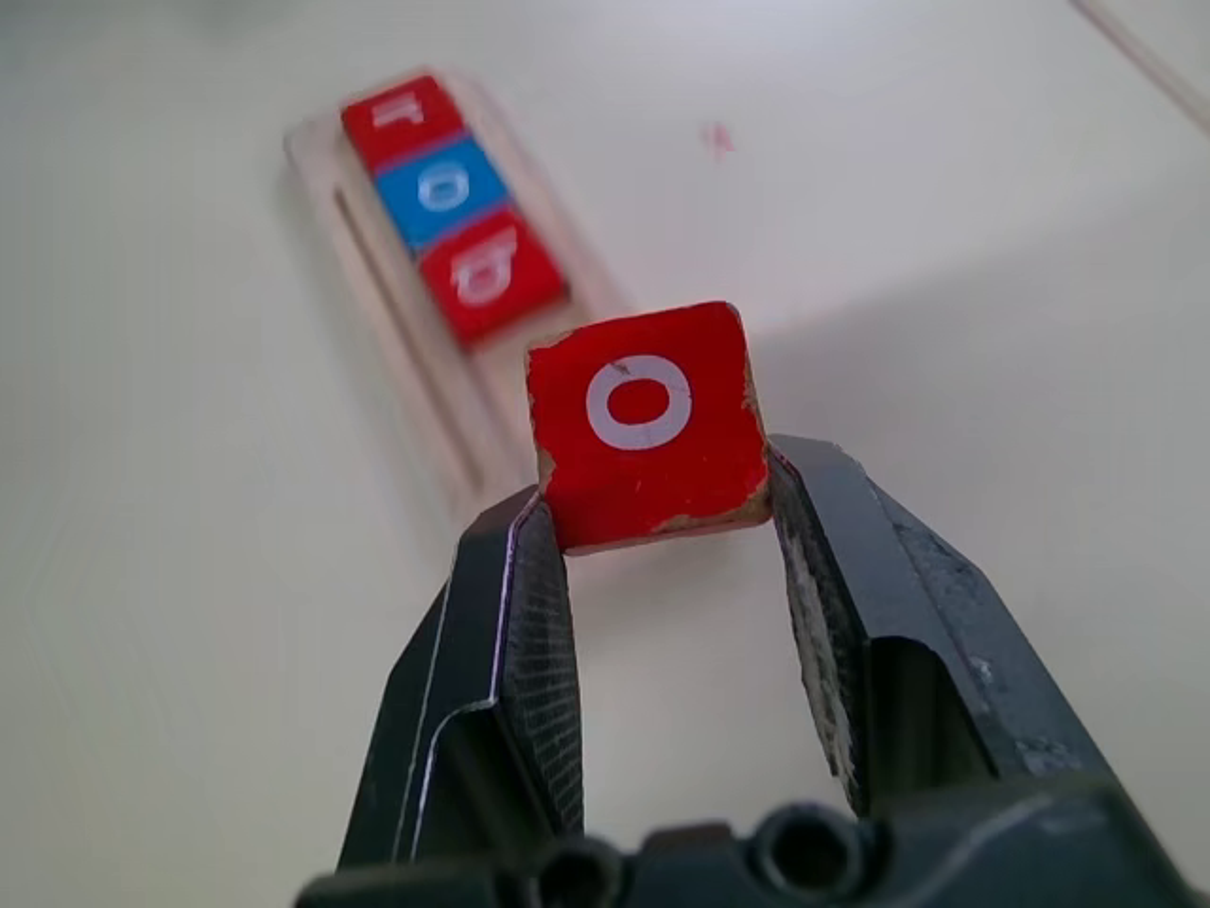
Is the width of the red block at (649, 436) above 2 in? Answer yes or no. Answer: No.
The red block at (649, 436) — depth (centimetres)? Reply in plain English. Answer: The red block at (649, 436) appears at a camera distance of 10.1 cm.
